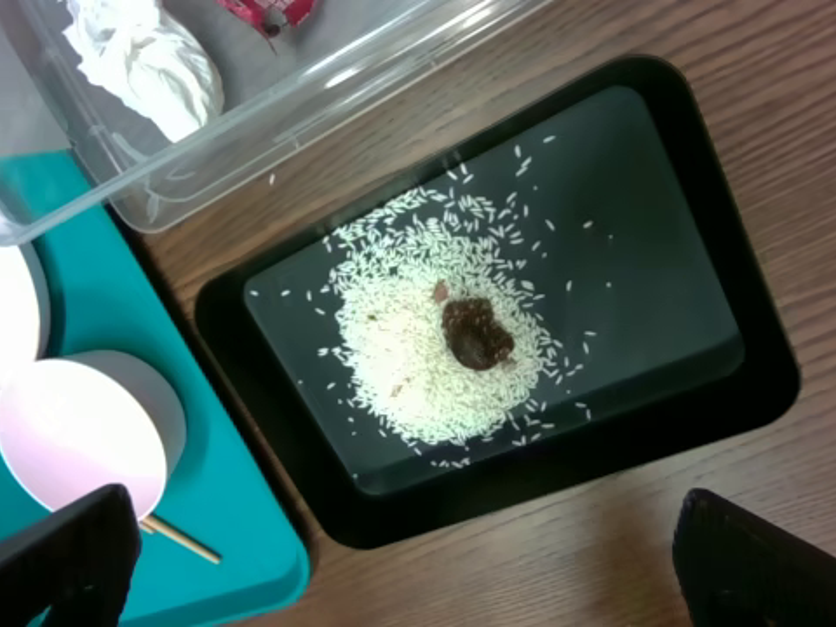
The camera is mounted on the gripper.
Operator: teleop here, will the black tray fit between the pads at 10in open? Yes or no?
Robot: Yes.
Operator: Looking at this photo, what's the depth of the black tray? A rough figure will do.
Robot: ~12in.
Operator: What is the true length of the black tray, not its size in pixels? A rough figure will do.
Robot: ~11in.
